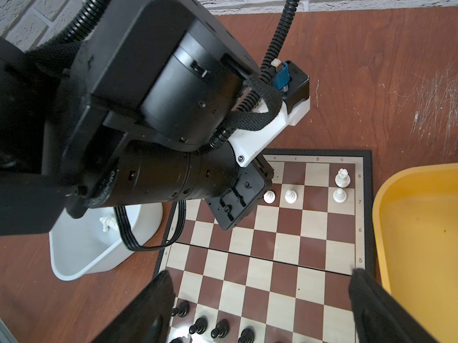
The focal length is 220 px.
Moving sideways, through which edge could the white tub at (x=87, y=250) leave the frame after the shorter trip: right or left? left
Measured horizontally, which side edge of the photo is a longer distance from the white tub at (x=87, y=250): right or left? right
